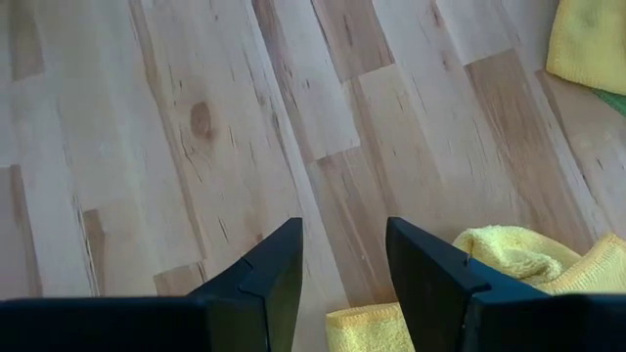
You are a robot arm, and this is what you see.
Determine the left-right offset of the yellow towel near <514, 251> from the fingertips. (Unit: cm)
10.4 right

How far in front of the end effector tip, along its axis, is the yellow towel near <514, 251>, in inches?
2.4

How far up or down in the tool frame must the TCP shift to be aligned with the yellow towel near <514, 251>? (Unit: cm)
5.1 down

